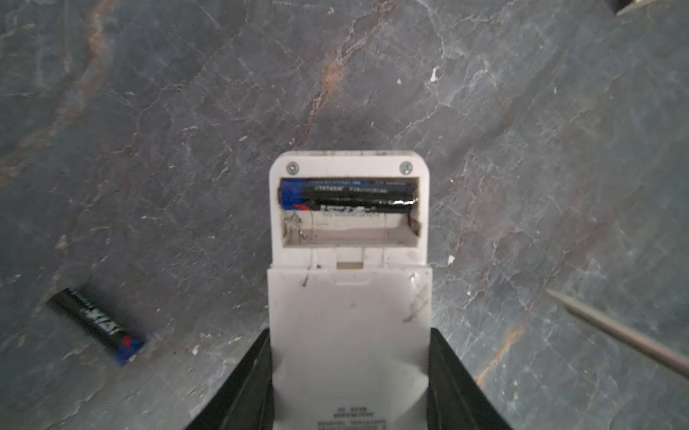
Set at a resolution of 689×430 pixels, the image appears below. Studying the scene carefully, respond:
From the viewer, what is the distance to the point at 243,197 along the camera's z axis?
12.2 cm

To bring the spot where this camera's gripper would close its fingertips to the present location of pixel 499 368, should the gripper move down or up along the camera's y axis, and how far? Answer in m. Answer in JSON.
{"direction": "down", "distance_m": 0.035}

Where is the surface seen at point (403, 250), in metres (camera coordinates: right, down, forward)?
(0.018, 0.013, 0.080)

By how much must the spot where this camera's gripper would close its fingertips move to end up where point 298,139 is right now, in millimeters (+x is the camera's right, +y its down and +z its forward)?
(-25, -84, 31)

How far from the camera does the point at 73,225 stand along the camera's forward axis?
115mm

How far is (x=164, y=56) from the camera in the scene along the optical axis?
0.118 meters

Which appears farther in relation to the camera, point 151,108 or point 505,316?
point 505,316

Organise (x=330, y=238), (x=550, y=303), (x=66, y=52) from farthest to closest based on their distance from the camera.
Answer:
(x=550, y=303), (x=66, y=52), (x=330, y=238)

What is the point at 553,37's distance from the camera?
0.138 metres

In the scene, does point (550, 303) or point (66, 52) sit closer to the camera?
point (66, 52)

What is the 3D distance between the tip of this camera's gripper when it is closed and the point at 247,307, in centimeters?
5.9

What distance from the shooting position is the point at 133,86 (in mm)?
117

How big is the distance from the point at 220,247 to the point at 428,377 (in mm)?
106

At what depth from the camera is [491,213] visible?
13.6 centimetres

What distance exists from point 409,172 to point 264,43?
10.2 cm

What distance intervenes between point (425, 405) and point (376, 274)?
46mm

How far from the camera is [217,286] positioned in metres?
0.121

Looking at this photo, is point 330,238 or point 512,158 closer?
point 330,238

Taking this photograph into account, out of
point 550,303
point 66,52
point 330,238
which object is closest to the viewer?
point 330,238

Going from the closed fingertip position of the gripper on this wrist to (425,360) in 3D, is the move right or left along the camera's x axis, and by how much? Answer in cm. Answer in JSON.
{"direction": "right", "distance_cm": 2.7}

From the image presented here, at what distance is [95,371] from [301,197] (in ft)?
0.455

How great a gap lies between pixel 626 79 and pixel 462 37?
0.344 feet

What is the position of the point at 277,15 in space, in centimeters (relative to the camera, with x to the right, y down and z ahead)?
(-3.7, -9.2, 12.3)

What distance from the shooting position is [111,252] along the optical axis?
0.117m

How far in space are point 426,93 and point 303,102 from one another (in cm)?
6.6

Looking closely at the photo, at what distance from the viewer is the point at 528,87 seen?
0.449ft

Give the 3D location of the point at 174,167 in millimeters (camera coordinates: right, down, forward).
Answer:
(-86, -19, 119)
